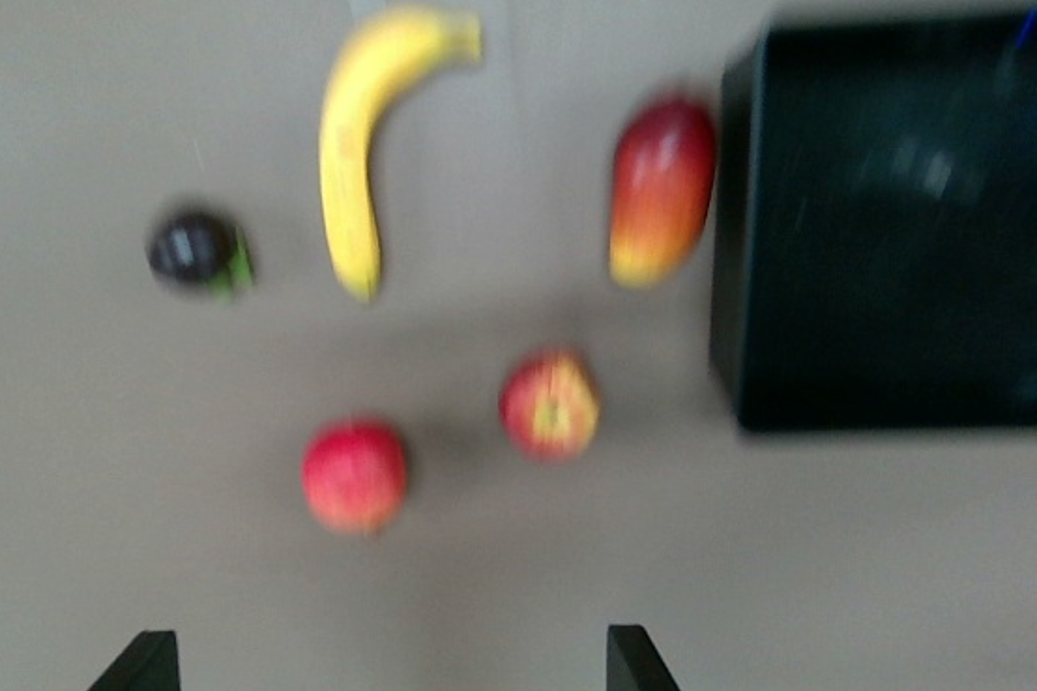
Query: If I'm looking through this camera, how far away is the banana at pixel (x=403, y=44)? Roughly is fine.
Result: 0.46 metres
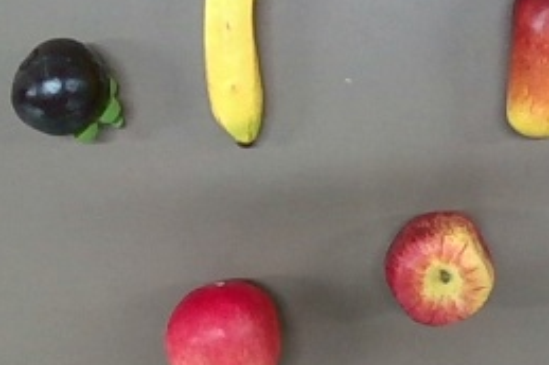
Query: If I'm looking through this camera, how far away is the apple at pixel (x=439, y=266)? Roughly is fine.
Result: 0.51 metres
